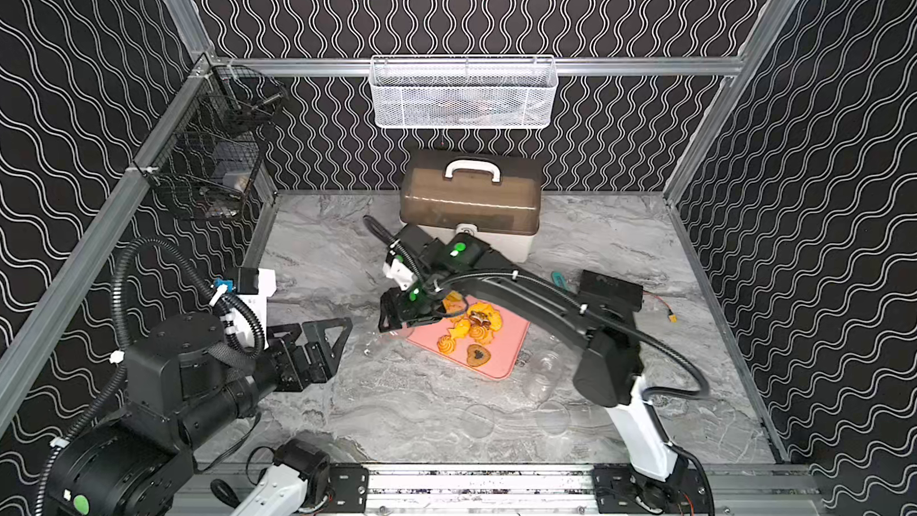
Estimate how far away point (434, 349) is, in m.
0.918
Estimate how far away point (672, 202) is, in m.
1.264
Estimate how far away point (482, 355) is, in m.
0.908
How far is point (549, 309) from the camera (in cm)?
54.0
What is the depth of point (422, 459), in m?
0.793
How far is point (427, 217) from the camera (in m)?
1.039
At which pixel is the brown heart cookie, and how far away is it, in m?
(476, 355), 0.909 m
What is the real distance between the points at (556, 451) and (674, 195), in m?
0.825
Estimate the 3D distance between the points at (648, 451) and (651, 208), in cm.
75.8
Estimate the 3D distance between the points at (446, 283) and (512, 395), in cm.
41.5
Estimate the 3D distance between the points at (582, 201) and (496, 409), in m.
0.652
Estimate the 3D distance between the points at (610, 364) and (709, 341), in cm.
60.3
